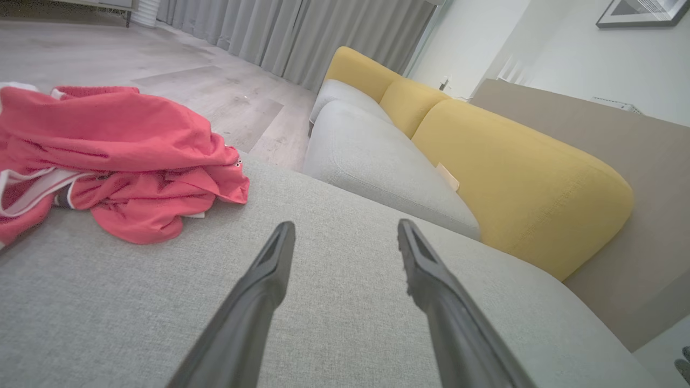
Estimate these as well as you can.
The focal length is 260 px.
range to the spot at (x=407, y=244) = 9.1 cm.
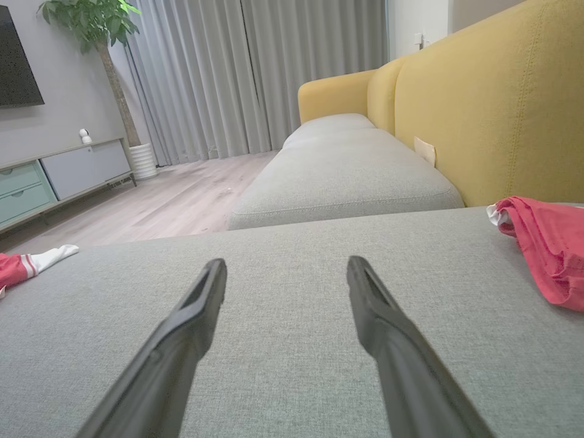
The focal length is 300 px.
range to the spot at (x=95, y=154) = 260.4 cm.
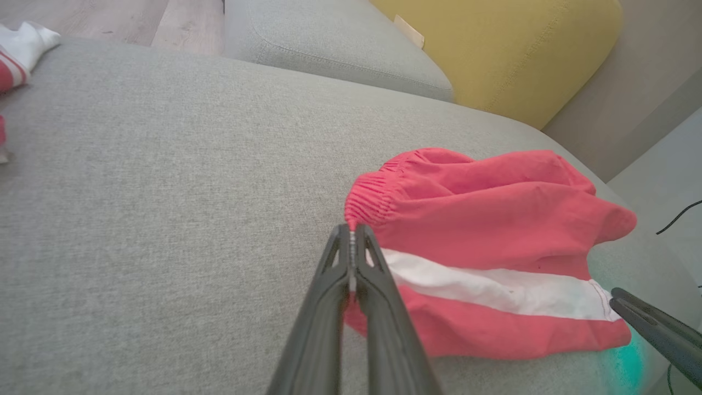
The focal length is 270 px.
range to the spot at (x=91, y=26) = 94.3 cm.
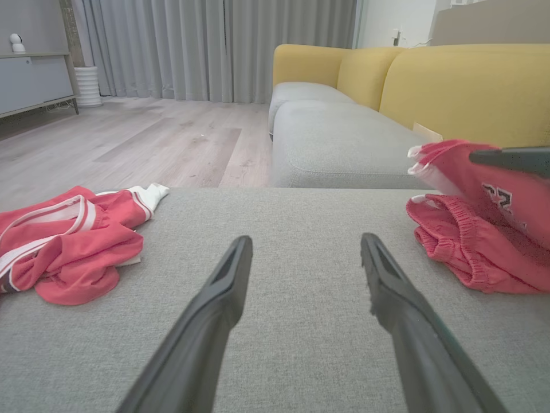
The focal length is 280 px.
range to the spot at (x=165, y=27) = 340.5 cm.
